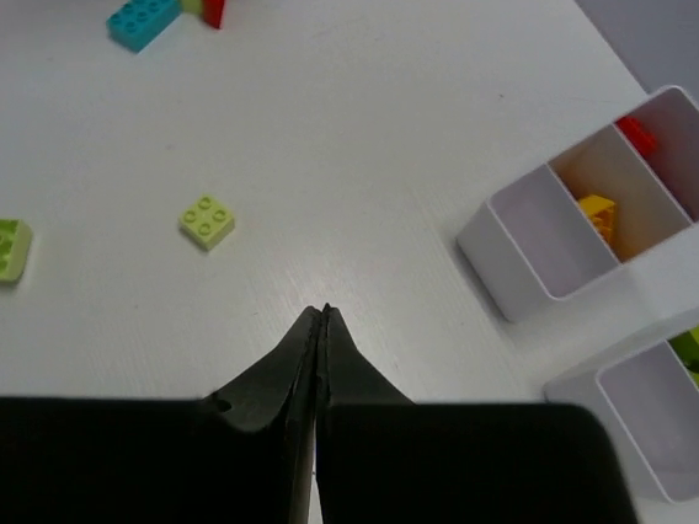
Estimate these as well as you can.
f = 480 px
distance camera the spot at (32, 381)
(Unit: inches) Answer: 13.1 inches.
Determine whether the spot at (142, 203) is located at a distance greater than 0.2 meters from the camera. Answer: Yes.
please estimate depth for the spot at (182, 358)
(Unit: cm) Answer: The spot at (182, 358) sits about 35.5 centimeters away.
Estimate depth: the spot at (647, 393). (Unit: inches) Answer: Approximately 13.7 inches.
